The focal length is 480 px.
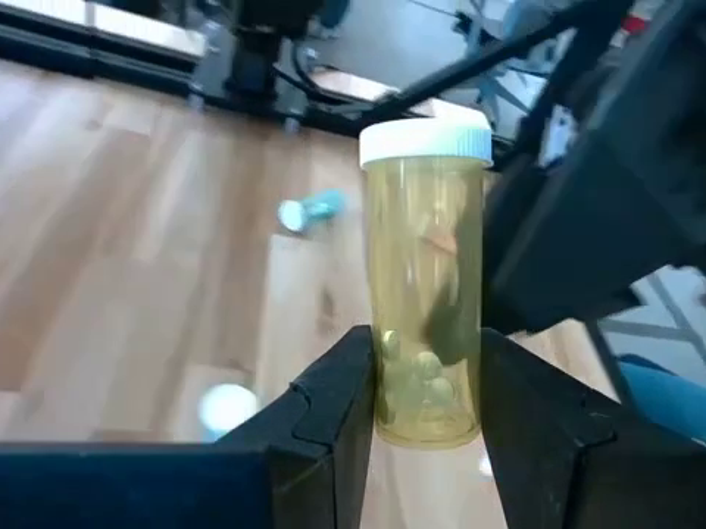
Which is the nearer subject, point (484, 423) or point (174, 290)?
point (484, 423)

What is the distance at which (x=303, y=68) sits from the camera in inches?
22.63

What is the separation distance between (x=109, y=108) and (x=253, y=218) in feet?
0.660

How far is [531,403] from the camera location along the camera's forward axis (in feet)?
0.236

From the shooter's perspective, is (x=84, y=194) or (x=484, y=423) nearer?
(x=484, y=423)

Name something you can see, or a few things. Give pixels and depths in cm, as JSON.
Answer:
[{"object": "yellow medicine bottle", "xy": [425, 279], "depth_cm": 9.2}]

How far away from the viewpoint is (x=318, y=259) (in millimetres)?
427

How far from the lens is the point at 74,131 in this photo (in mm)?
458

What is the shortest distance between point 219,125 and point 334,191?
0.160 meters

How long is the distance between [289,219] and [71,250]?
0.557 ft

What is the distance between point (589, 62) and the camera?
0.523m

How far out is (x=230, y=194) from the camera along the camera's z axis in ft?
1.496

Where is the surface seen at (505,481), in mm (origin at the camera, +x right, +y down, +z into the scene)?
(27, 39, 83)

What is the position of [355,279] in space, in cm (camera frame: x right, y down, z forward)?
(0.3, 1.4, 42.1)

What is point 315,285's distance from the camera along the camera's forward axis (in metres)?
0.403

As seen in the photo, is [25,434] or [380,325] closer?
[380,325]

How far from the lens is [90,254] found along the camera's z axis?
36.5 centimetres

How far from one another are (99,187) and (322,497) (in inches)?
17.01
